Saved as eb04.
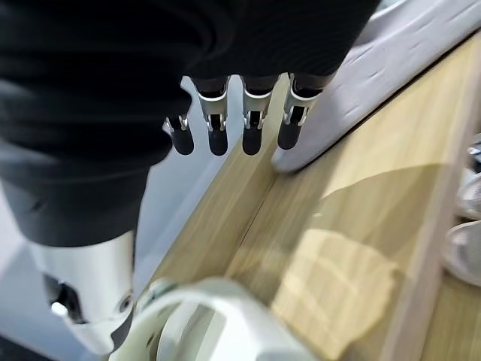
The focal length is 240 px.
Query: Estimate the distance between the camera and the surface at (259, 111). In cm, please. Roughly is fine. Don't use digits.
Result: fifteen centimetres
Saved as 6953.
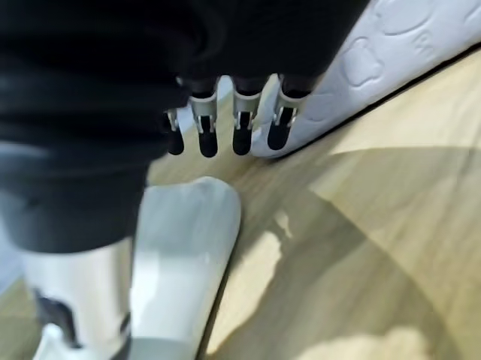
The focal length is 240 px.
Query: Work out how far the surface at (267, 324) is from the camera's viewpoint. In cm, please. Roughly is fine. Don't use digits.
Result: ten centimetres
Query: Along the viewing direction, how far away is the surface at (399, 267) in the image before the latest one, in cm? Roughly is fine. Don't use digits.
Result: twelve centimetres
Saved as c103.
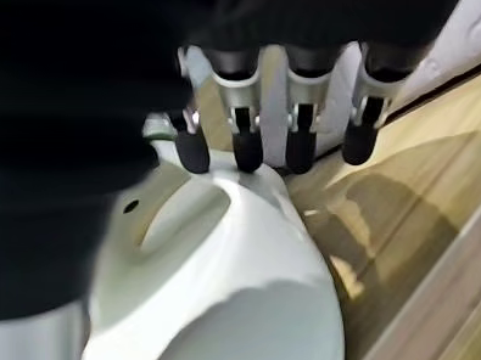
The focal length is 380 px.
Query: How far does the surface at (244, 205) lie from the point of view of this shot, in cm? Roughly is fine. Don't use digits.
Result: twelve centimetres
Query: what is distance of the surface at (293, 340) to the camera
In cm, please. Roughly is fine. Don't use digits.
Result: nine centimetres
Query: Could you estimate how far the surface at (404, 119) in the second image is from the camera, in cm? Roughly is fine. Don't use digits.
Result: thirteen centimetres
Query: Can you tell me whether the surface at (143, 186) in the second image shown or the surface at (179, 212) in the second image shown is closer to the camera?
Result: the surface at (143, 186) in the second image shown
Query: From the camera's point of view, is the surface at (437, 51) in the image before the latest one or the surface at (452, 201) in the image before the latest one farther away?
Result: the surface at (437, 51) in the image before the latest one
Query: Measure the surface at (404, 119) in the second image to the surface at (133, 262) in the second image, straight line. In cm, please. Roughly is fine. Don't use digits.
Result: fifteen centimetres
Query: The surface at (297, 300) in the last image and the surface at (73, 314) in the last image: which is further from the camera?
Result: the surface at (297, 300) in the last image
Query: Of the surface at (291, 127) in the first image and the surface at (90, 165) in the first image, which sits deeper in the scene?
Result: the surface at (291, 127) in the first image
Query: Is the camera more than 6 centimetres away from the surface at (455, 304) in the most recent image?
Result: yes
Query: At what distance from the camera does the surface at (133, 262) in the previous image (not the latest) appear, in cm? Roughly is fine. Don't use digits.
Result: seven centimetres
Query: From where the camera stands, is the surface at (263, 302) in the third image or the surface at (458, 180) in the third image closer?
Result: the surface at (263, 302) in the third image
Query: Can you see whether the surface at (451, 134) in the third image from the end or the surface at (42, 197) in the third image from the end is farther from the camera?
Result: the surface at (451, 134) in the third image from the end
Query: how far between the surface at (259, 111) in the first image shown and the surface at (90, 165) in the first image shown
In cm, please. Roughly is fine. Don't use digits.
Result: twelve centimetres
